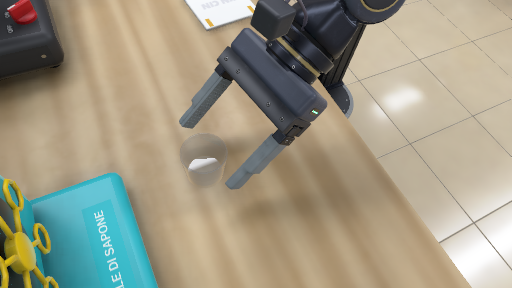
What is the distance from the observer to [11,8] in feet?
1.351

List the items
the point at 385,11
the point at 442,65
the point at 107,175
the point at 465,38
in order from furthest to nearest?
the point at 465,38 > the point at 442,65 > the point at 107,175 > the point at 385,11

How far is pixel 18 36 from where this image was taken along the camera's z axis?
41.9cm

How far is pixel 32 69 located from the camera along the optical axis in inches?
17.76

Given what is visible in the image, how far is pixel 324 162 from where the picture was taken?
1.430 feet

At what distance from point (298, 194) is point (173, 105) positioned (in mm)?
202

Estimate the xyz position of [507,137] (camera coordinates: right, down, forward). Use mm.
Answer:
(1187, -31, 1625)

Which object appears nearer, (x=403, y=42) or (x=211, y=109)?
(x=211, y=109)

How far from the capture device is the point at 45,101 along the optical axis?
0.445m

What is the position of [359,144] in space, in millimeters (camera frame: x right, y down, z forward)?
(137, 1, 455)

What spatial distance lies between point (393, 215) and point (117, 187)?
1.030 feet

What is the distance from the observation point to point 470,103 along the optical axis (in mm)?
1718

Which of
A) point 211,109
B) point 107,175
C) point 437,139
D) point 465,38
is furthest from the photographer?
point 465,38

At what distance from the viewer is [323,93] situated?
496mm

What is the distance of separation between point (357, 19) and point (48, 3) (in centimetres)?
44.8

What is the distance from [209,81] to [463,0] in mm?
2403

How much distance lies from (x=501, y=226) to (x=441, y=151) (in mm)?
373

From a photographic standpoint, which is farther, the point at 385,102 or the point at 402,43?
the point at 402,43

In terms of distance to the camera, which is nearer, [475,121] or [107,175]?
[107,175]

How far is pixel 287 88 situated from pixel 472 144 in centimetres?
159.0

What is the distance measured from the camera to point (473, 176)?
58.81 inches

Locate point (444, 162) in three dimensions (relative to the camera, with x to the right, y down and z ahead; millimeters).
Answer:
(831, 82, 1518)

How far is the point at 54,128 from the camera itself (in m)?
0.425
